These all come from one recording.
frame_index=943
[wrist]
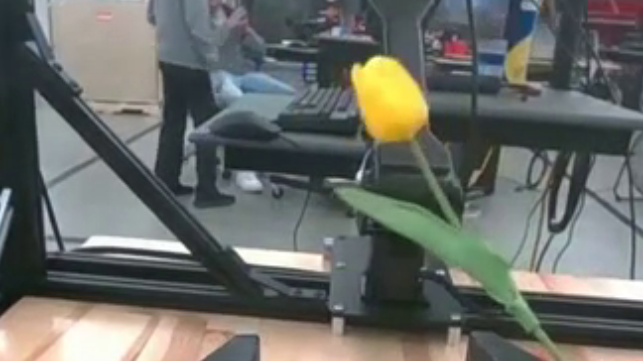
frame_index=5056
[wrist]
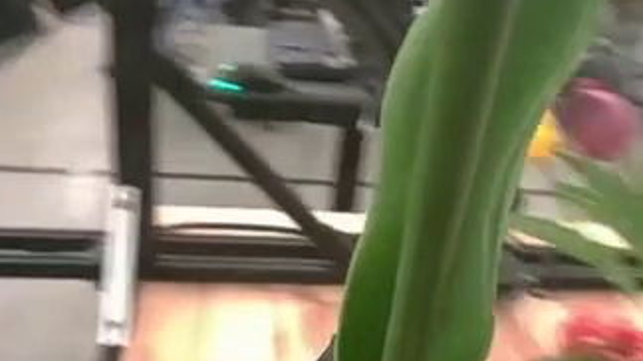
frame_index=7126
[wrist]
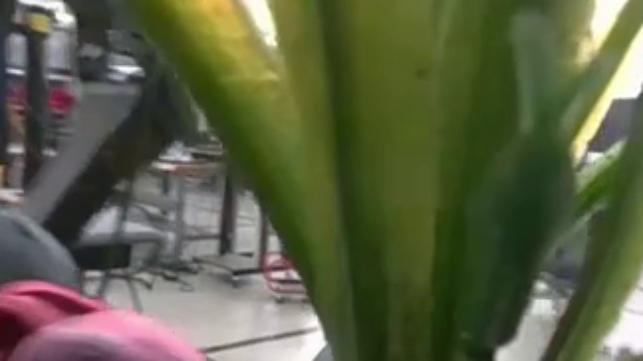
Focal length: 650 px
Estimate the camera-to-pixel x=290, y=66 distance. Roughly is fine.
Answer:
0.07m.
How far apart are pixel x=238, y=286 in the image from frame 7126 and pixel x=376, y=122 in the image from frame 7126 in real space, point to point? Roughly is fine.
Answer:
4.56m.
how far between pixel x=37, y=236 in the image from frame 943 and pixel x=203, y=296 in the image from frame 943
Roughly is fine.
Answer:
0.17m.
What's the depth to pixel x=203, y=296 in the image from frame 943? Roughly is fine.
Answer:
0.60m.
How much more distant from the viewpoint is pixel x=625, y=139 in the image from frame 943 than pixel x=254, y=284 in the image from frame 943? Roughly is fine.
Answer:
0.49m.
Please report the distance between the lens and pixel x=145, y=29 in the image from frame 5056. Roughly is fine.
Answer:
0.56m.
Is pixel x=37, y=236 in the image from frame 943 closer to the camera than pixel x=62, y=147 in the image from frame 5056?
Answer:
Yep.
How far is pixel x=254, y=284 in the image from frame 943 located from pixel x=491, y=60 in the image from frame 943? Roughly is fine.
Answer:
0.94m.
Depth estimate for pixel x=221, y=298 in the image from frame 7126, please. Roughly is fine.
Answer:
4.20m.
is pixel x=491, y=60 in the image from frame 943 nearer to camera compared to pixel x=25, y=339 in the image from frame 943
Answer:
Nope.
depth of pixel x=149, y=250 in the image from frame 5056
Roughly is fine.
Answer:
0.66m.
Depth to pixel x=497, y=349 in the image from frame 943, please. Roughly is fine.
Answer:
0.10m.
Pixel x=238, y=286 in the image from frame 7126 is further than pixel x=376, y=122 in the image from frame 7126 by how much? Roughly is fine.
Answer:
4.46m.
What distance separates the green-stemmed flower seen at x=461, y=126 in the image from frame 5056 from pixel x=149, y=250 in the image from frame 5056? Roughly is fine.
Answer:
0.62m.
